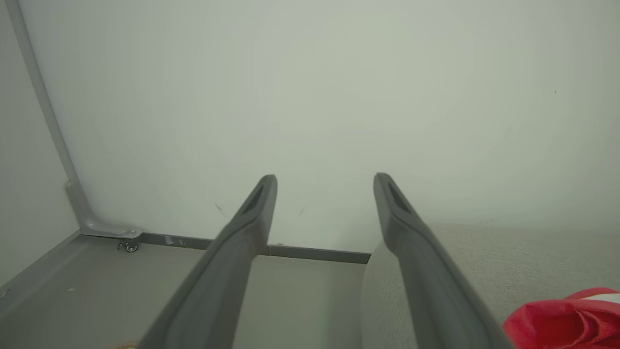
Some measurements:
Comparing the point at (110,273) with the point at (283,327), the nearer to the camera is the point at (283,327).
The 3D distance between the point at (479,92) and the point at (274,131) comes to 51.9 centimeters.
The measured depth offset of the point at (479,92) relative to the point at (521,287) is 25.7 centimeters.
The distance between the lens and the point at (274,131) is 69.1 centimeters.
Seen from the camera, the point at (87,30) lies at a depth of 63.7 centimeters.
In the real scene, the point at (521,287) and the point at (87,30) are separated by 108.1 centimeters, point to point.
